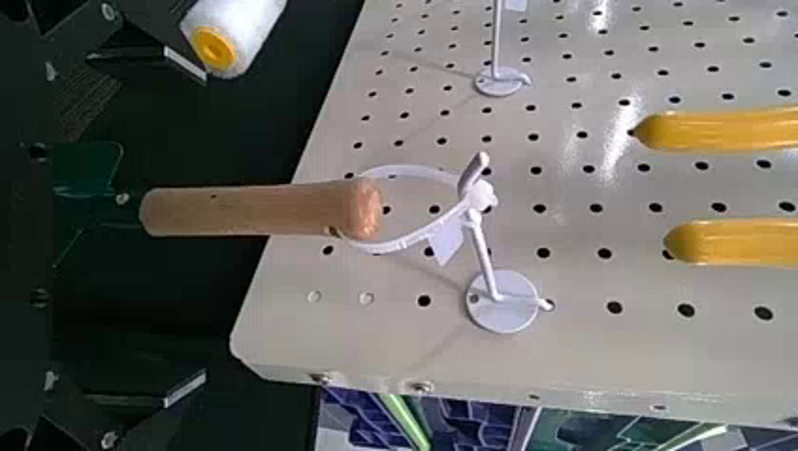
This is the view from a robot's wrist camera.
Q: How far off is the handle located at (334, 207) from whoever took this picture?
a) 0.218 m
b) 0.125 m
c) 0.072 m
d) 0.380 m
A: b) 0.125 m
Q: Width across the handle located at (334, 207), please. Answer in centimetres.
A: 1.6 cm
